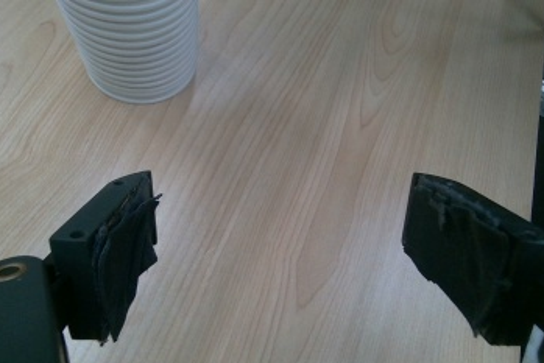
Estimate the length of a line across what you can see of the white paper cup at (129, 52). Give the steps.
True span ≈ 6.6 cm
Edge pixels: (78, 52), (197, 52)
Span in pixels = 197 - 78 = 119 px
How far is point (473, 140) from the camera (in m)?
0.242
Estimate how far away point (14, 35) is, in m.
0.219
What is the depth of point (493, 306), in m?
0.072
